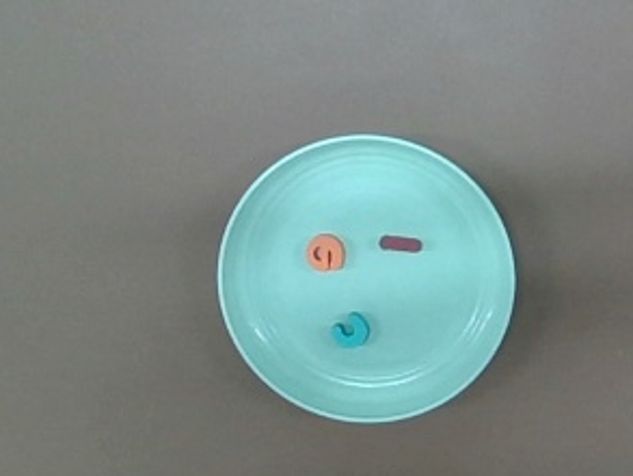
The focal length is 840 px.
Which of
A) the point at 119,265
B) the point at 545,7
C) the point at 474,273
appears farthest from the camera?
the point at 119,265

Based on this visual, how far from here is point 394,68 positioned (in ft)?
1.821

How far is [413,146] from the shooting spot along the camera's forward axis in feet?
1.768

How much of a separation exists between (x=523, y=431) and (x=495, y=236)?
15.0 centimetres

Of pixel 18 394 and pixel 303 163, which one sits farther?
pixel 18 394

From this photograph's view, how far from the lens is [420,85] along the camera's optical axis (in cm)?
55.5

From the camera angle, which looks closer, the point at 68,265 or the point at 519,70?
the point at 519,70

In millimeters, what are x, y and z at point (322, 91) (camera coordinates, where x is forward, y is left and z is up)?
(566, -5, 99)

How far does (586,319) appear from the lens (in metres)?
0.571

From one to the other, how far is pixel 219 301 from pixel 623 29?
1.097ft

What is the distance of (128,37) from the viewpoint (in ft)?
1.895

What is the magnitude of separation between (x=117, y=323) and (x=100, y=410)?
0.066m

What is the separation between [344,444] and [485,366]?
124 mm

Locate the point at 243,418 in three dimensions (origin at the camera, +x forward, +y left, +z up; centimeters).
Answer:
(62.4, 5.0, -12.8)

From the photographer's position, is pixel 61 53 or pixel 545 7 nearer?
pixel 545 7

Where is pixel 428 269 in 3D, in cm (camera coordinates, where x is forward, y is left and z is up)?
(57.5, -7.8, -2.1)

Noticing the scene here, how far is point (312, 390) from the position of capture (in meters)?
0.591

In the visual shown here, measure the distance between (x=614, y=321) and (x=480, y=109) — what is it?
17.6cm

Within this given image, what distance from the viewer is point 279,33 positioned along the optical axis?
56.2 centimetres

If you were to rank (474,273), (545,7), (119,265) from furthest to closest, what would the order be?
(119,265) > (474,273) > (545,7)

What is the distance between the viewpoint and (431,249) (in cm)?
57.2

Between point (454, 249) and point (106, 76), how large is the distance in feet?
0.861

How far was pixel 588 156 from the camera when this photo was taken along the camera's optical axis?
547 millimetres
